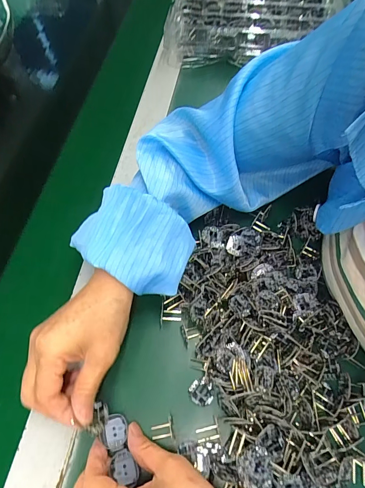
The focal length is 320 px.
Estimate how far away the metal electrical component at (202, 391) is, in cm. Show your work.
Edge pixels: (203, 375), (203, 406)
Actual span ≈ 3.0 cm
Apparent span = 406 - 375 = 31 px
Depth = focal length × actual span / apparent span = 320 × 3.0 / 31 = 31.0 cm
